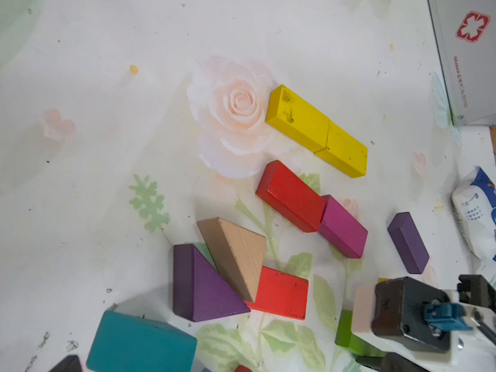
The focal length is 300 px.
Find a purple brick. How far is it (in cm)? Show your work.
Location: (401, 229)
Opposite edges: (395, 215), (422, 272)
Size in pixels = √((422 − 395)² + (272 − 215)²) = 63 px
Real size ≈ 6.7 cm
Distance from the camera = focal length × real size / size in pixels = 300 × 6.7 / 63 = 31.9 cm
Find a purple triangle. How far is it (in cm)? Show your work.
Location: (206, 298)
Opposite edges: (173, 311), (218, 273)
Size in pixels = √((218 − 173)² + (311 − 273)²) = 59 px
Real size ≈ 3.8 cm
Distance from the camera = focal length × real size / size in pixels = 300 × 3.8 / 59 = 19.3 cm
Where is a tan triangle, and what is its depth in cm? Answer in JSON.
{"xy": [236, 246], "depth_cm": 19.4}
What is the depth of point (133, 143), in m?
0.194
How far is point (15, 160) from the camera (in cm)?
15.9
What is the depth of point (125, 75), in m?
0.197
